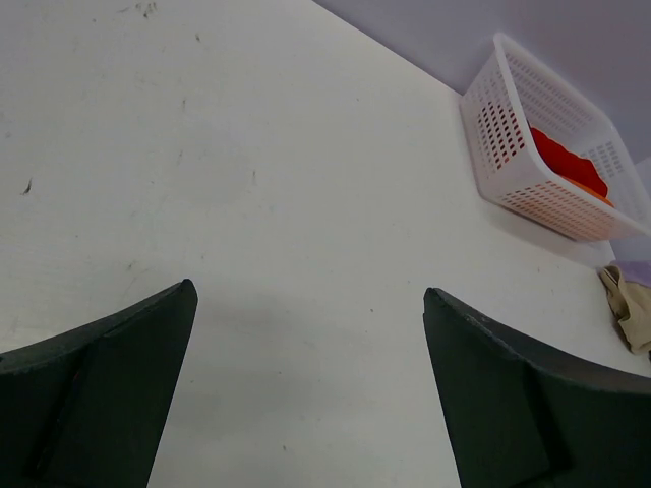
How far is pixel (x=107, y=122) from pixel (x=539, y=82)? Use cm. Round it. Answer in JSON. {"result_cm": 64}
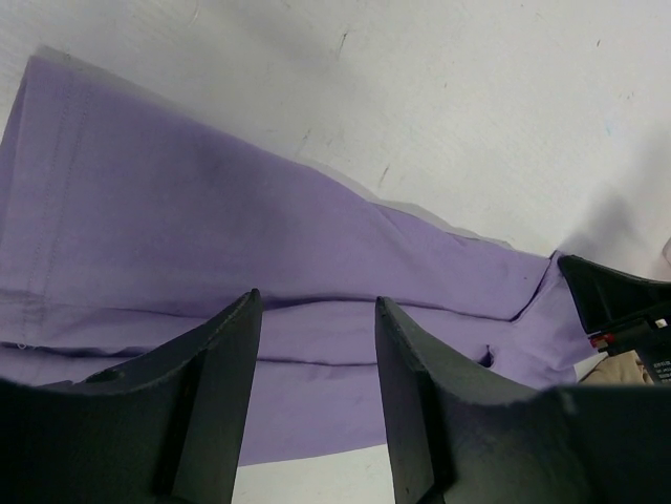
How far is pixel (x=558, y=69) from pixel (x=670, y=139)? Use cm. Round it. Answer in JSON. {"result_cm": 23}
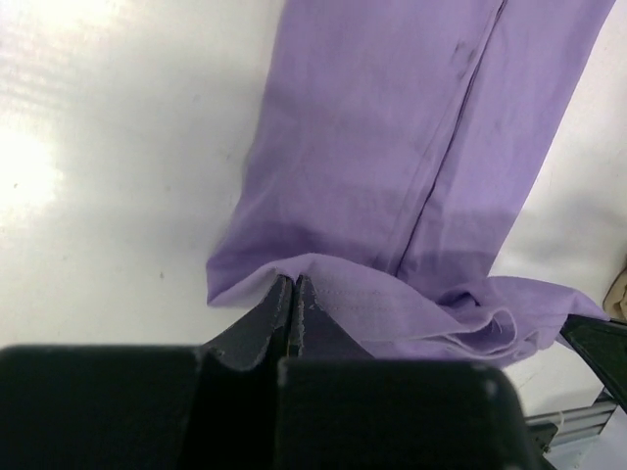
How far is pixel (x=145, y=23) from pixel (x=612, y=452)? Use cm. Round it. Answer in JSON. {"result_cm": 90}
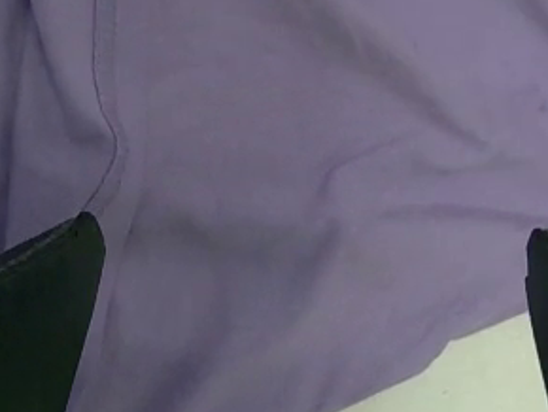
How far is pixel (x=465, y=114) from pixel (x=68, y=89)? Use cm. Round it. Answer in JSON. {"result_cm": 15}
